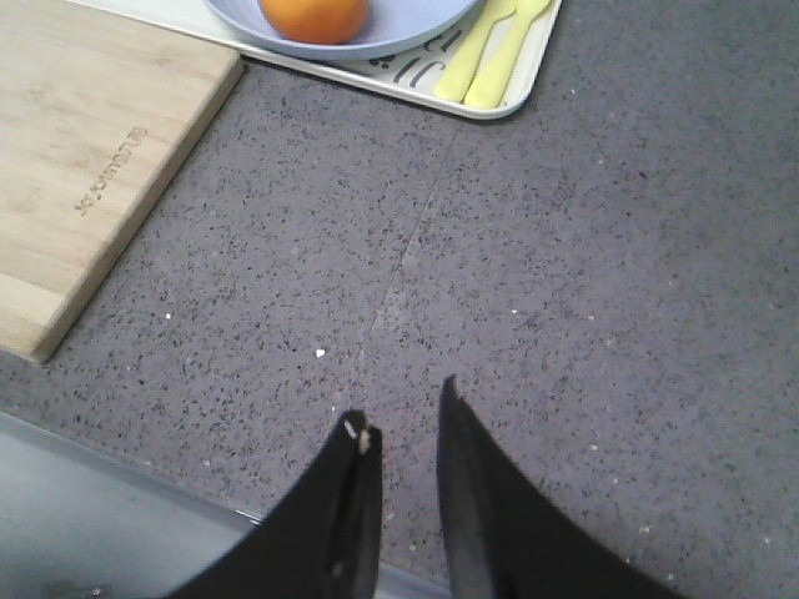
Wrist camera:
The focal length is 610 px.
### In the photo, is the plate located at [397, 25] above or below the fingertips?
Above.

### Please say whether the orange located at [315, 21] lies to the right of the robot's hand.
No.

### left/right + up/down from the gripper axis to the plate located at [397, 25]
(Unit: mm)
5 millimeters left / 90 millimeters up.

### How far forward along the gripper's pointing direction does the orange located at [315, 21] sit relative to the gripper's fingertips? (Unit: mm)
331 millimeters.

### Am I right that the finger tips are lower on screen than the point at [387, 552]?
No.

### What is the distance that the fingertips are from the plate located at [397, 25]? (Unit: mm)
401 millimeters.

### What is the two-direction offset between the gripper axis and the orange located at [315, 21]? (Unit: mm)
57 millimeters left / 90 millimeters up.

